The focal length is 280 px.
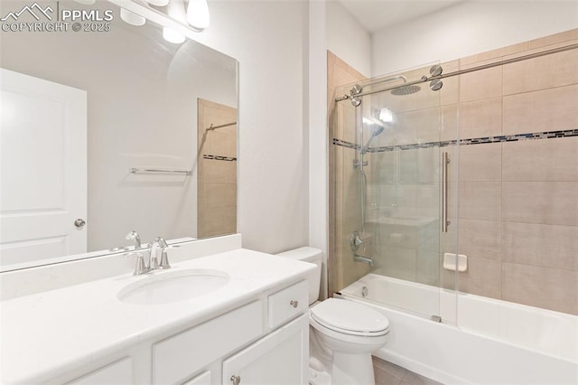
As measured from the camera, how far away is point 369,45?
279cm

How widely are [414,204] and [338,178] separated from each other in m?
0.59

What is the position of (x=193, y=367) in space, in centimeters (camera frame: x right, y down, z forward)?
(-27, 49, 79)

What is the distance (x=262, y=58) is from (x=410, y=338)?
201 centimetres

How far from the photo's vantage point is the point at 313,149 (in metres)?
2.20

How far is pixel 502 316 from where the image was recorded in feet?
6.49

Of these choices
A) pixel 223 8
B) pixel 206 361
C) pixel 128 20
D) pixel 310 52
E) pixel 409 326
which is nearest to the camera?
pixel 206 361

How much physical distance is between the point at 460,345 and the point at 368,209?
1.04 meters

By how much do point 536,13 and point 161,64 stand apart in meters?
2.52

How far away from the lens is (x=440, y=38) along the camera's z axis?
7.91 feet

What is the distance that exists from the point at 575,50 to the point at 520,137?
0.60m

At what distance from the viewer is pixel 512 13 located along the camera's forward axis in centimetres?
208

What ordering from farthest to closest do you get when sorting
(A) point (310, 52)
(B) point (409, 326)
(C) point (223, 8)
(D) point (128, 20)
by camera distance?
1. (A) point (310, 52)
2. (B) point (409, 326)
3. (C) point (223, 8)
4. (D) point (128, 20)

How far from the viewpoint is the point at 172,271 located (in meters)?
1.15

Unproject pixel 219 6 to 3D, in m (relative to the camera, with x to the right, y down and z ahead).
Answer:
(-0.37, -0.98, 1.50)

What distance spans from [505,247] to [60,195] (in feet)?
8.76

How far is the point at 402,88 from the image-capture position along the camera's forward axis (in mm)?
1980

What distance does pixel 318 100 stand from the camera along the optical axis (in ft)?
7.07

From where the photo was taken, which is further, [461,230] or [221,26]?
[461,230]

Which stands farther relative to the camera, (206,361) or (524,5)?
(524,5)

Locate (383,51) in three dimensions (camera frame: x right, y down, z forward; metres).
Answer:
(0.91, -1.36, 2.73)

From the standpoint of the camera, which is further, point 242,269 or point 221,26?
point 221,26

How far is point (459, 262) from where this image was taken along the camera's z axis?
2.25m
